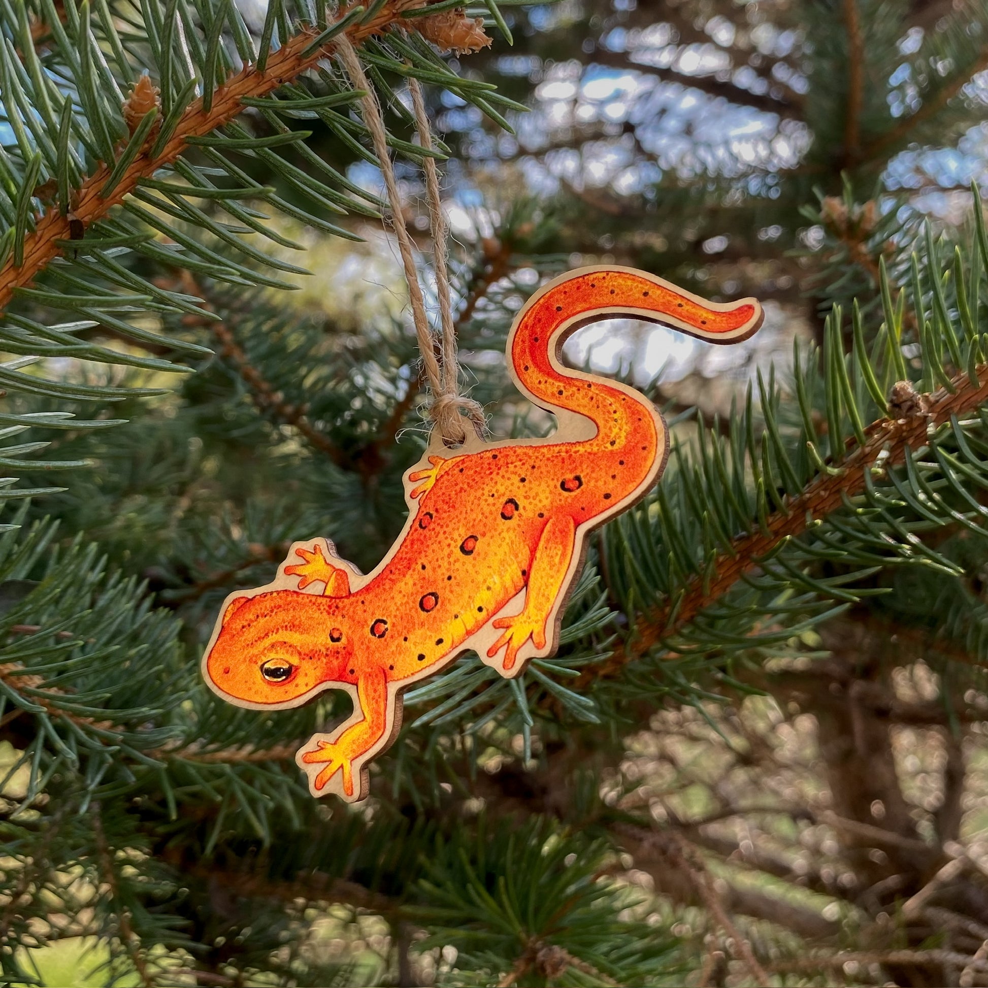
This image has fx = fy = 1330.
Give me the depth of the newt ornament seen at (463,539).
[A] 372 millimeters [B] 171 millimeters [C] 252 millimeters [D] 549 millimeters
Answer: B
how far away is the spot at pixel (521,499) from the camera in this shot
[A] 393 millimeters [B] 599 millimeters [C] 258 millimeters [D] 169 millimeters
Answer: D
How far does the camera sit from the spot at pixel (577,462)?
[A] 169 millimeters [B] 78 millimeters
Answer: A
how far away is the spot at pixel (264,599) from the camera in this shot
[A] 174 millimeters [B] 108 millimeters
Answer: A
